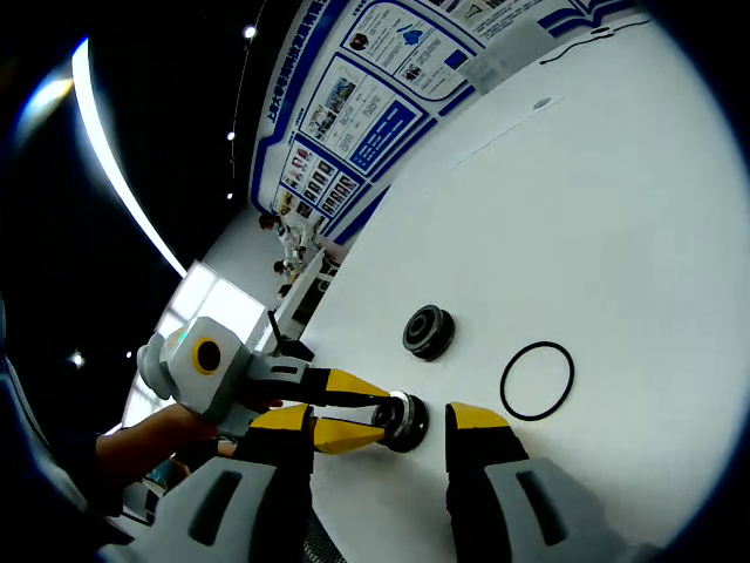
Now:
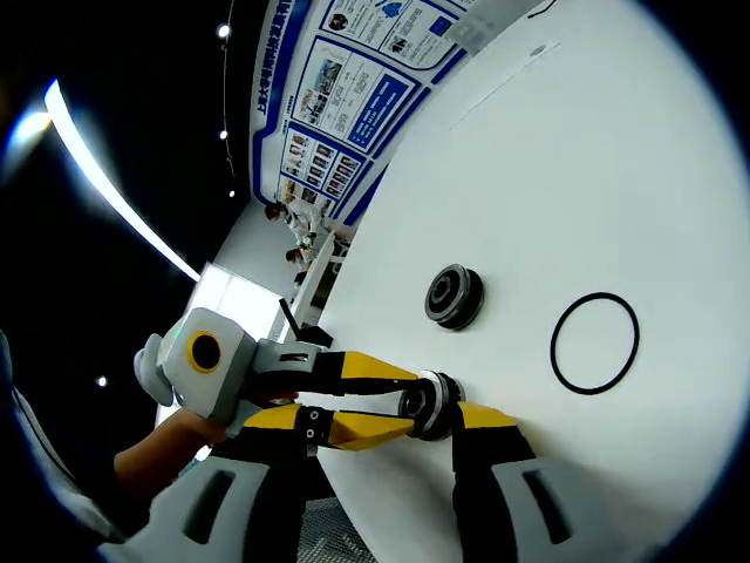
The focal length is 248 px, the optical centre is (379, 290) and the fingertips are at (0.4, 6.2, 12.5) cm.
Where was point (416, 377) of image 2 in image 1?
[389, 395]
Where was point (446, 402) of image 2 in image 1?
[411, 417]
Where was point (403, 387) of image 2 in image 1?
[377, 403]
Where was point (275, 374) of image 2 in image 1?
[267, 382]
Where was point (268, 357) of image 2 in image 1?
[261, 366]
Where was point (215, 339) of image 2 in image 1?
[217, 346]
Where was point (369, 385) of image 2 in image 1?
[349, 398]
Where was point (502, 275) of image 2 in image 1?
[471, 317]
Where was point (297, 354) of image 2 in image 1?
[287, 367]
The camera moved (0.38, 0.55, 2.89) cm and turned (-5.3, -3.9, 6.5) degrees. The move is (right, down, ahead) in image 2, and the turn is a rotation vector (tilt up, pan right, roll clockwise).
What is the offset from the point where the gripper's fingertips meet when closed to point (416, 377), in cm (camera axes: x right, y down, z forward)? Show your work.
Same point in image 1: (389, 395)
Lens distortion: too large to triangulate
Depth ≈ 13.9 cm
Right of the camera ≈ 2.2 cm
Down from the camera ≈ 5.1 cm
From the fingertips = (right, down, depth) - fingertips = (2.2, 5.1, 13.9) - (0.4, 6.2, 12.5) = (1.8, -1.1, 1.4) cm
Would the fingertips close on that exact spot? maybe
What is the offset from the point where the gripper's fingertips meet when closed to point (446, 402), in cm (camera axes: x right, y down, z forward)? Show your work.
Same point in image 1: (411, 417)
Lens distortion: too large to triangulate
Depth ≈ 11.8 cm
Right of the camera ≈ 3.5 cm
Down from the camera ≈ 5.9 cm
From the fingertips = (right, down, depth) - fingertips = (3.5, 5.9, 11.8) - (0.4, 6.2, 12.5) = (3.1, -0.3, -0.7) cm
Would the fingertips close on that exact spot? maybe
